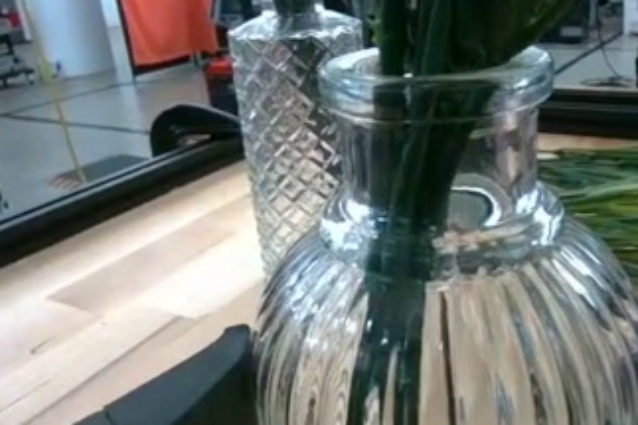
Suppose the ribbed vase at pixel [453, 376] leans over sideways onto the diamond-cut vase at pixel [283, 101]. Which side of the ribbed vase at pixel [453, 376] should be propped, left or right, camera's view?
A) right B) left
B
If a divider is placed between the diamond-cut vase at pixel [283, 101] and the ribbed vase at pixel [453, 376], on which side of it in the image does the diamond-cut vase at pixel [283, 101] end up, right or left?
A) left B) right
A
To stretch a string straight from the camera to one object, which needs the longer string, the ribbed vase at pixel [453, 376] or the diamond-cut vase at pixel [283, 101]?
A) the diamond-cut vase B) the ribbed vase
A
